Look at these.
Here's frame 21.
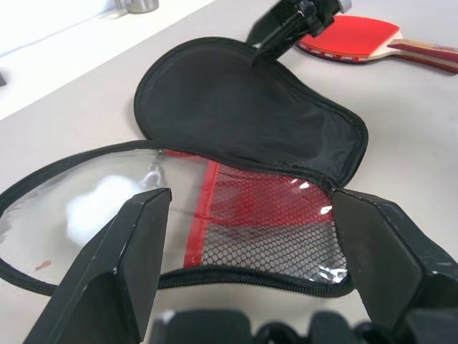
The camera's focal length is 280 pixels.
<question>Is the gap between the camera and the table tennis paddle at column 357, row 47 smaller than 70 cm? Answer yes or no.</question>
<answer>yes</answer>
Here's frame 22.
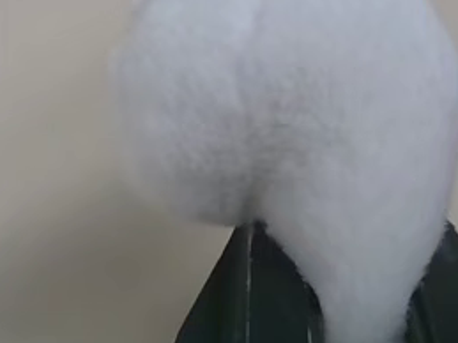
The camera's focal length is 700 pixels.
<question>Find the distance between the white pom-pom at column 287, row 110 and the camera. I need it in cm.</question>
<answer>~7.0 cm</answer>
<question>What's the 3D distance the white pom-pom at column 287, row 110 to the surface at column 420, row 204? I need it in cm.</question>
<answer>~1.6 cm</answer>
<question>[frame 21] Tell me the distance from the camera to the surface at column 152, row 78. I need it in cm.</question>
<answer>~29.1 cm</answer>
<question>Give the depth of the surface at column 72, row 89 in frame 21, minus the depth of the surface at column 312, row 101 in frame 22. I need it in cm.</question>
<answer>28.8 cm</answer>
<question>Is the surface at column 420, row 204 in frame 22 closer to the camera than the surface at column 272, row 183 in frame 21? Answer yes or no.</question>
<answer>yes</answer>
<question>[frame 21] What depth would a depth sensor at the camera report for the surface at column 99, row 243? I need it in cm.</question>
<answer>~6.5 cm</answer>
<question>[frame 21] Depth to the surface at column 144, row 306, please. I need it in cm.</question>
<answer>~7.1 cm</answer>
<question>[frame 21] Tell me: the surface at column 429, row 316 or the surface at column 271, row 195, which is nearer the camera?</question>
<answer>the surface at column 429, row 316</answer>
